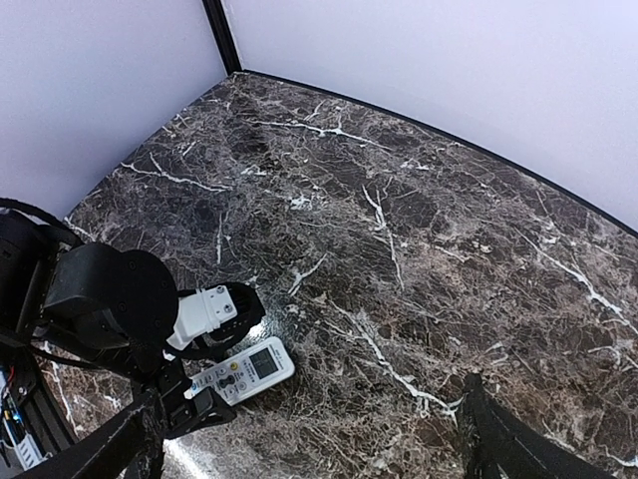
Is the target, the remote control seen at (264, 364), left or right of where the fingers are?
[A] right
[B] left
[B]
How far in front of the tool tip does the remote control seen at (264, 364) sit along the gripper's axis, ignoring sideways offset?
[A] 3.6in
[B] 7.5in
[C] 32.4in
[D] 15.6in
[B]
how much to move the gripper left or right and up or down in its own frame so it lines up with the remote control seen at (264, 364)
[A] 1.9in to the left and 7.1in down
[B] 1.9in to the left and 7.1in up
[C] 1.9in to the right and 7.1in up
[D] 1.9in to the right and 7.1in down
[A]
